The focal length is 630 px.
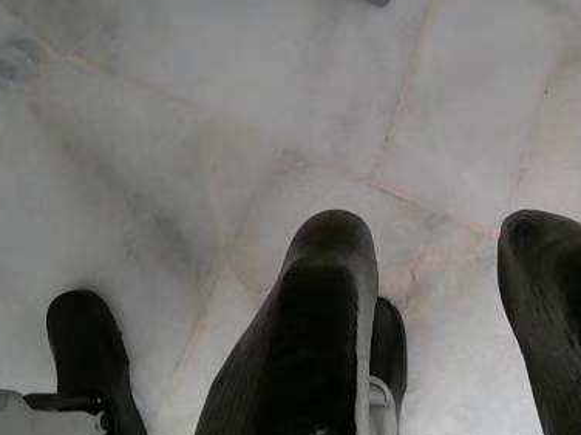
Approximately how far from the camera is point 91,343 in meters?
0.657

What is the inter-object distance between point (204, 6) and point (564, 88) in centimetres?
40.1

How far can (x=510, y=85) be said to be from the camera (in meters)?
0.630

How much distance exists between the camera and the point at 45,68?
727 millimetres

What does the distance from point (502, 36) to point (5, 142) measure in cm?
55.5

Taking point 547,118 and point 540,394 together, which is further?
point 547,118

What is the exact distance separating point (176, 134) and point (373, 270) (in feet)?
2.038

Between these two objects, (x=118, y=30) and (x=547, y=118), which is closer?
(x=547, y=118)

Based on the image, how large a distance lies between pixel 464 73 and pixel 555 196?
6.34 inches

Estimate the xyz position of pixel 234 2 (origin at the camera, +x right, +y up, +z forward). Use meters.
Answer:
(-0.061, 0.238, 0.694)

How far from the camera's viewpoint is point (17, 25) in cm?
73.9

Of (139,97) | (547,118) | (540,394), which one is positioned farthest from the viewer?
(139,97)

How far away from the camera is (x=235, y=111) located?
2.241 feet

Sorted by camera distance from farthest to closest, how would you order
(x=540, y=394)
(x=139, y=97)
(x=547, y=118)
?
(x=139, y=97) → (x=547, y=118) → (x=540, y=394)

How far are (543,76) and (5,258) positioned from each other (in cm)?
60.6

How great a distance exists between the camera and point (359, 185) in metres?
0.652

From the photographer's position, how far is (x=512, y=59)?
63.2cm

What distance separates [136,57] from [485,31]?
0.382 meters

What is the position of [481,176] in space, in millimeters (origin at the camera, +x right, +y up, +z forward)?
(198, 42, 628)

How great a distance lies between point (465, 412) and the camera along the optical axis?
613mm

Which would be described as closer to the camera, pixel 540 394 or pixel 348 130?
pixel 540 394

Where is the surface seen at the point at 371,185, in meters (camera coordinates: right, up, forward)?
(0.086, 0.033, 0.649)

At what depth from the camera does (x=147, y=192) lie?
69.4 cm
